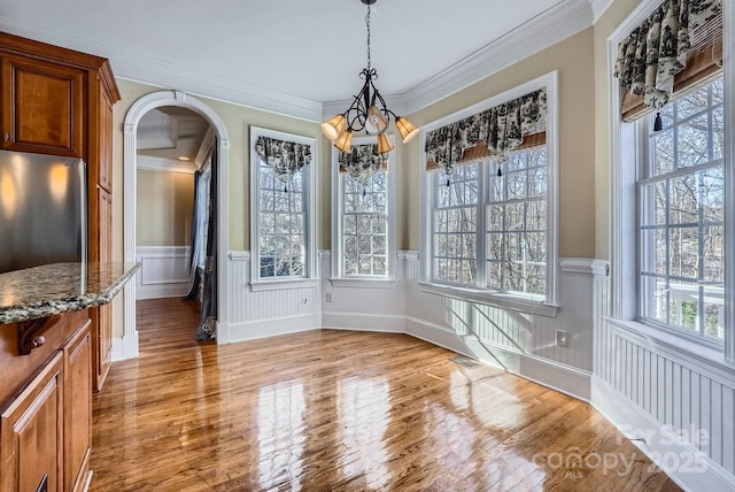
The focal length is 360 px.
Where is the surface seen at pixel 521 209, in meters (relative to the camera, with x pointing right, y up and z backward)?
(1.33, 0.31, -3.12)

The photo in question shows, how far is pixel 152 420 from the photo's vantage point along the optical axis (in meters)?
2.32

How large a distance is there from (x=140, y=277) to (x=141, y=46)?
483 cm

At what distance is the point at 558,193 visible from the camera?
9.00 ft

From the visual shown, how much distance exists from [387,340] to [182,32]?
3.50 metres

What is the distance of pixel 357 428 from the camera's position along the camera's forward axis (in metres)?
2.23

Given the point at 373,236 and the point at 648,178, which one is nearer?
the point at 648,178

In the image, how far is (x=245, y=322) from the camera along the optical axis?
4.11m

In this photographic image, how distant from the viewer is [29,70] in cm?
239

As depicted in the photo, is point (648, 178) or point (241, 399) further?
point (241, 399)

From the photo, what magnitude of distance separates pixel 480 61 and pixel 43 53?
3.35m

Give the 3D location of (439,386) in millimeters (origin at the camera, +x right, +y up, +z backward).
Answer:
(562, -1101, -2840)

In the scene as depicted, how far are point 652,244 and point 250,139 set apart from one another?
12.5ft

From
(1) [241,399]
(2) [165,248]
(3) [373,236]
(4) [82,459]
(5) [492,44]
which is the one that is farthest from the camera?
(2) [165,248]

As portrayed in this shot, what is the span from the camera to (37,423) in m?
1.00

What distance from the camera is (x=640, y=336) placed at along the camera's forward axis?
6.72 feet

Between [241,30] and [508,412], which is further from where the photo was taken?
[241,30]

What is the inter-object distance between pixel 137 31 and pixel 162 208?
4695 millimetres

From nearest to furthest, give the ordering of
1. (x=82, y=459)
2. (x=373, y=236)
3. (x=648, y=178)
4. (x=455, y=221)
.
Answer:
(x=82, y=459)
(x=648, y=178)
(x=455, y=221)
(x=373, y=236)

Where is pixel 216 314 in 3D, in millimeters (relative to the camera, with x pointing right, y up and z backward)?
(-1697, -768, -4078)

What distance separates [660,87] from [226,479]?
289 cm

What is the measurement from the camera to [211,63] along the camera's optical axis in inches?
140

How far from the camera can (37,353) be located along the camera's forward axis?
40.5 inches
